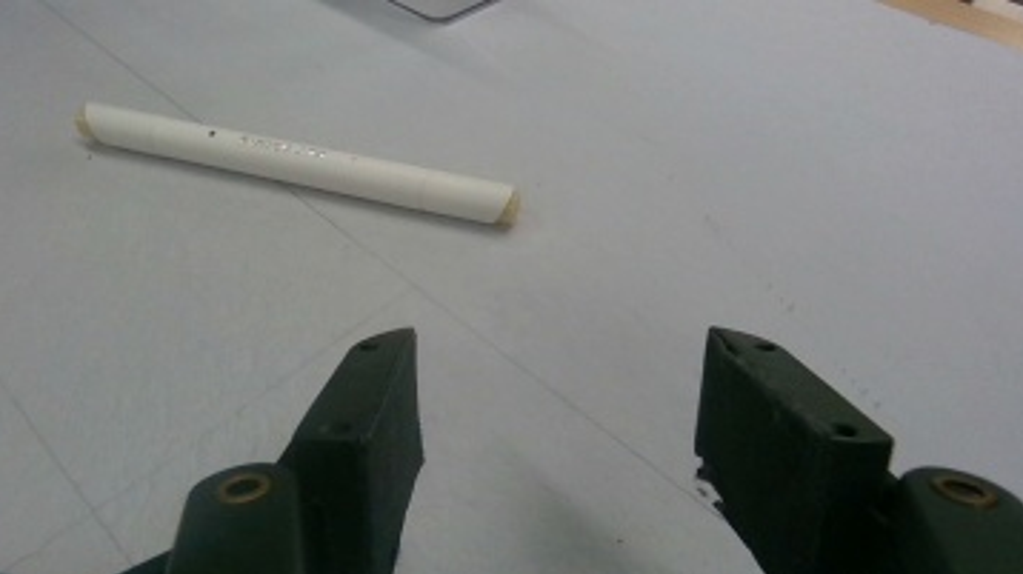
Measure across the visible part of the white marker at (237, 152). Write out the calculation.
Physical size ≈ 14.5 cm
Edge pixels: (77, 120), (517, 208)
Apparent size = √((517 − 77)² + (208 − 120)²) = 449 px
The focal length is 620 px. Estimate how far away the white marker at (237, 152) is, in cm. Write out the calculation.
Distance = focal length × physical size / apparent size = 620 × 14.5 / 449 = 20.0 cm
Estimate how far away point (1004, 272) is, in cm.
19.4
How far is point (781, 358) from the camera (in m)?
0.089
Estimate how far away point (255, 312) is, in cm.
16.6
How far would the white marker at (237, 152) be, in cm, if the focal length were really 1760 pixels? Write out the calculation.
Distance = focal length × physical size / apparent size = 1760 × 14.5 / 449 = 56.8 cm
